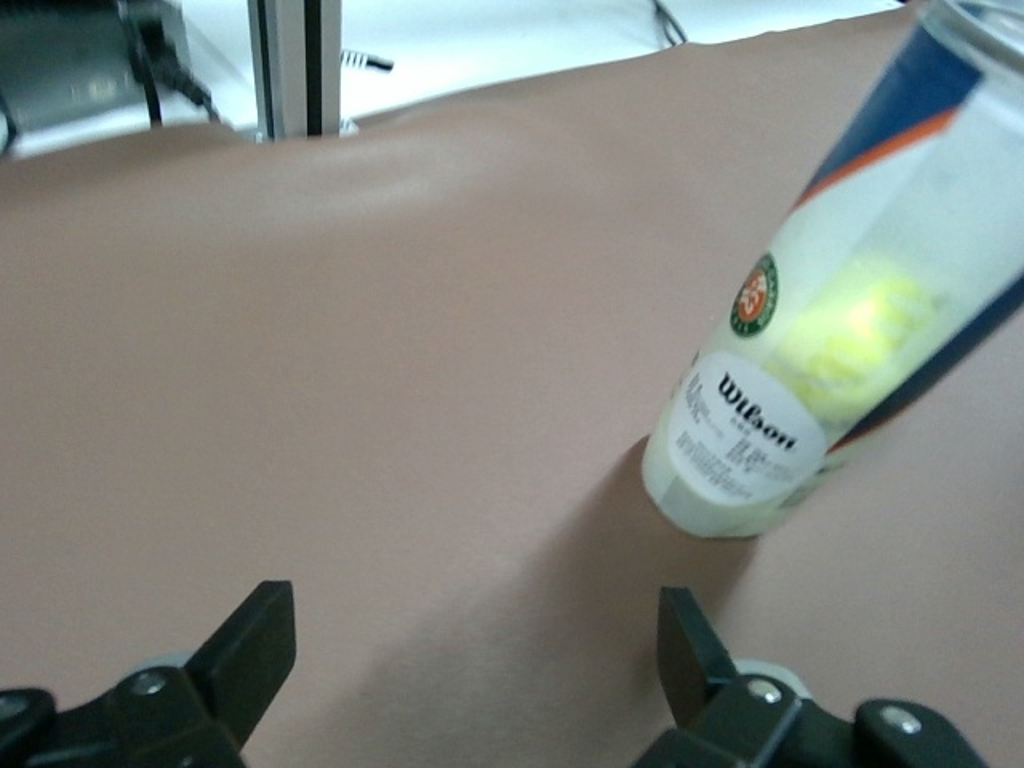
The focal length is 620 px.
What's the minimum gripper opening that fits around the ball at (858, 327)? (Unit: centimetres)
5.2 cm
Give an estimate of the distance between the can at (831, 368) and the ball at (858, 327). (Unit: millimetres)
17 mm
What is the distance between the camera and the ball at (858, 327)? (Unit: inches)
7.4 in
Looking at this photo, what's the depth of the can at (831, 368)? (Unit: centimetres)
20.0 cm
